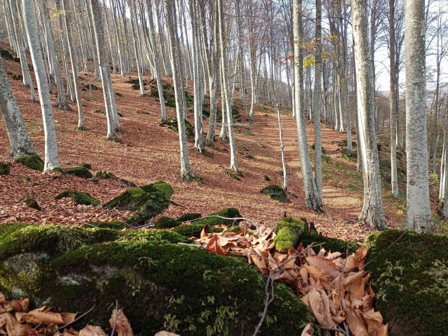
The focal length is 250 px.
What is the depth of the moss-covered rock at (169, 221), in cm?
321.1
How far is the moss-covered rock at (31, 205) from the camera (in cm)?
466.8
